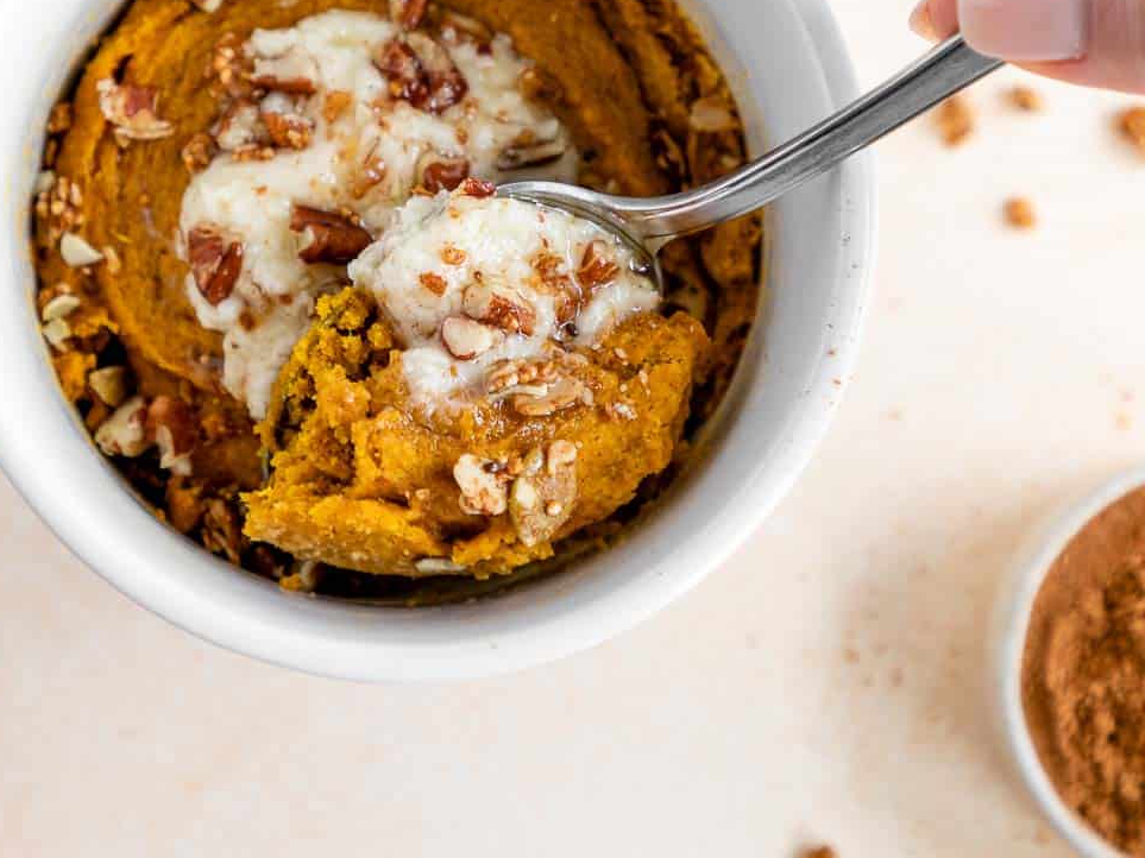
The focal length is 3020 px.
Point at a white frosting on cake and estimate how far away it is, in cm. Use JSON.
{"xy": [344, 159], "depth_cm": 37.2}
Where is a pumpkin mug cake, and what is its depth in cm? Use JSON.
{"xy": [387, 240], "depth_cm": 35.6}
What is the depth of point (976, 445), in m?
0.422
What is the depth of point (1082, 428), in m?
0.424
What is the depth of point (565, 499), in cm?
34.8
